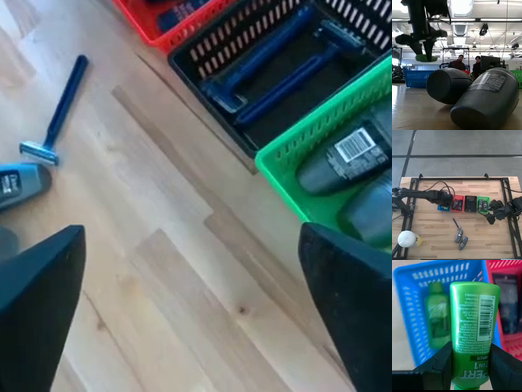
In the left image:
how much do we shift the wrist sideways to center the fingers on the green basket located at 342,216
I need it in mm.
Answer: I'd say 110 millimetres right.
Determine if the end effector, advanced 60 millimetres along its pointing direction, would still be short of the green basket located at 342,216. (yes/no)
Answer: Yes
